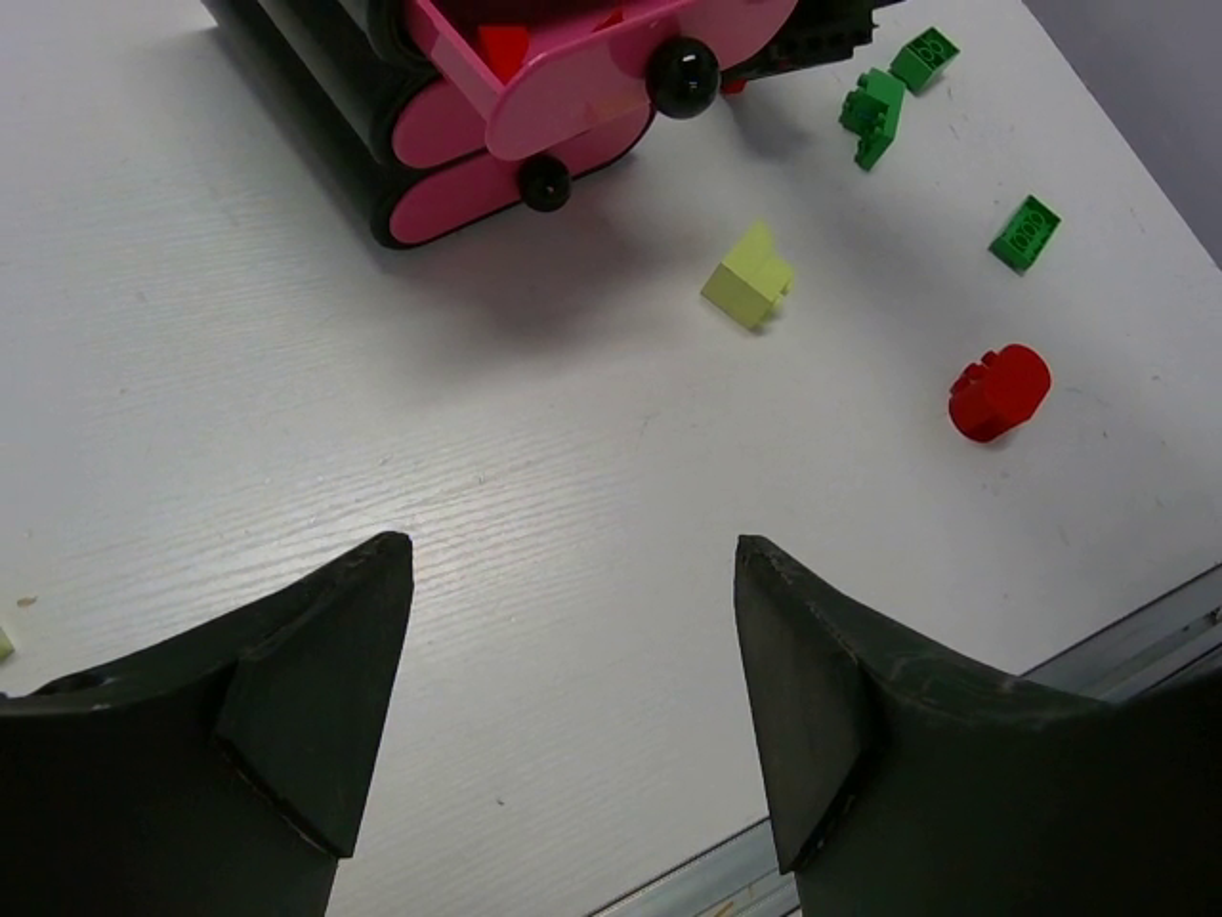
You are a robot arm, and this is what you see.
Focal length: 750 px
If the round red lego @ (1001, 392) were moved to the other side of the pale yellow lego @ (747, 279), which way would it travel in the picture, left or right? Left
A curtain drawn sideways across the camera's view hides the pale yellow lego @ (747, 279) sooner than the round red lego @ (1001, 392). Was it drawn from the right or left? Left
